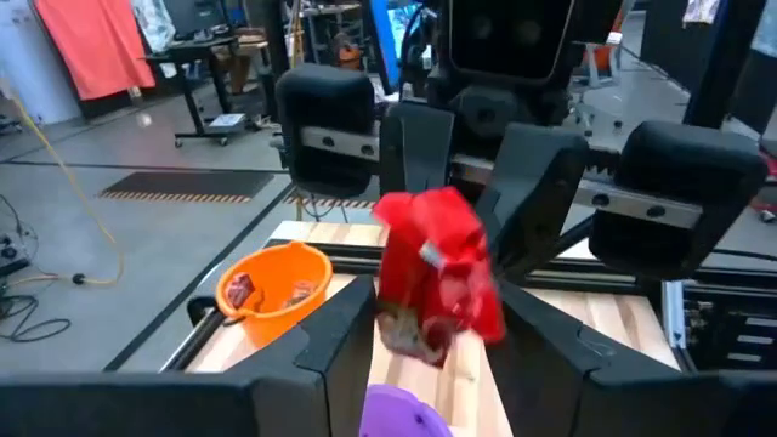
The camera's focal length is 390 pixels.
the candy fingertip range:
0.02 m.
